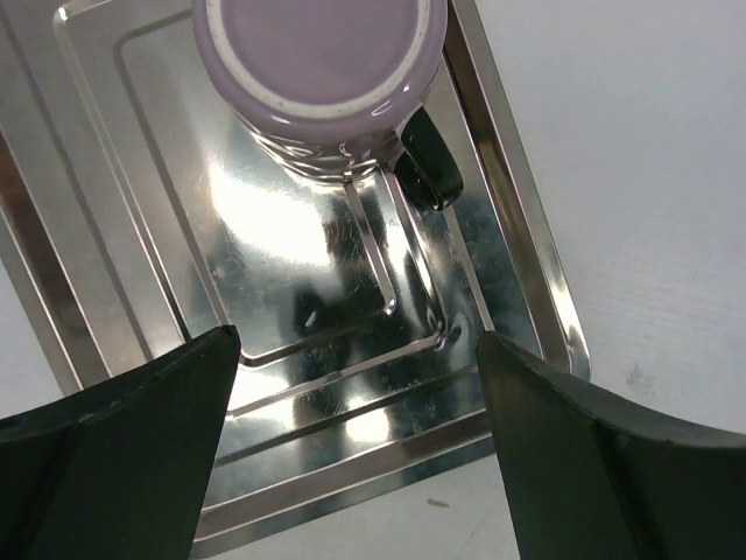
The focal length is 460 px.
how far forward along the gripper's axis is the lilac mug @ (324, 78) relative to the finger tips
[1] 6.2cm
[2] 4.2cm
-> [1] 6.2cm
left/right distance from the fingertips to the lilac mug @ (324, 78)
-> Left 1.1cm.
